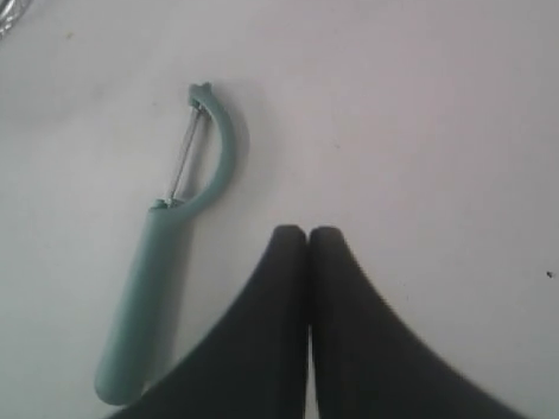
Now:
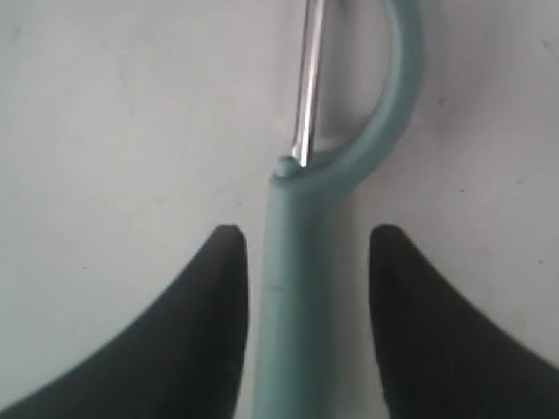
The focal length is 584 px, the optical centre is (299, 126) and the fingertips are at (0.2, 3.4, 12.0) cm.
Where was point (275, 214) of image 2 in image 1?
[147, 226]
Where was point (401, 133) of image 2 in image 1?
[217, 199]
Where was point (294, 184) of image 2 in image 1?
[155, 209]
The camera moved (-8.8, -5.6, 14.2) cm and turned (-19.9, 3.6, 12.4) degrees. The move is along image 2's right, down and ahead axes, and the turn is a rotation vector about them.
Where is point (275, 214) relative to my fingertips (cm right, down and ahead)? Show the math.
In image 1: (147, 226)
Lens distortion: small
With the camera's turn undone = (147, 226) rotated by (19.9, -3.6, -12.4) degrees = (112, 58)
Shift in x = 112 - 275 = -163 px
Pixels from centre = 112 - 299 = -187 px
Depth = (focal length · move right - pixels from centre · move ahead) / shift = (584 · (-8.8) - (-187) · 14.2) / (-163) = (-5139.2 - (-2655.4)) / (-163) = -2483.8 / (-163) = 15.2 cm
Right of the camera = (x - centre x) · depth / focal length = (275 - 299) · 15.2 / 584 = -0.6 cm
Down from the camera = (y - centre y) · depth / focal length = (214 - 126) · 15.2 / 584 = 2.3 cm
Offset = (right, down, depth) - fingertips = (-0.6, 2.3, 15.2) - (0.2, 3.4, 12.0) = (-0.8, -1.1, 3.2) cm
Between the fingers? no
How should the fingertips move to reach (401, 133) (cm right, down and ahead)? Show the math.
In image 1: (217, 199)
Lens distortion: small
With the camera's turn undone = (217, 199) rotated by (19.9, -3.6, -12.4) degrees = (174, 16)
Shift in x = 174 - 401 = -227 px
Pixels from centre = 174 - 299 = -125 px
Depth = (focal length · move right - pixels from centre · move ahead) / shift = (584 · (-8.8) - (-125) · 14.2) / (-227) = (-5139.2 - (-1775)) / (-227) = -3364.2 / (-227) = 14.8 cm
Right of the camera = (x - centre x) · depth / focal length = (401 - 299) · 14.8 / 584 = 2.6 cm
Down from the camera = (y - centre y) · depth / focal length = (133 - 126) · 14.8 / 584 = 0.2 cm
Offset = (right, down, depth) - fingertips = (2.6, 0.2, 14.8) - (0.2, 3.4, 12.0) = (2.4, -3.2, 2.8) cm
Between the fingers? no
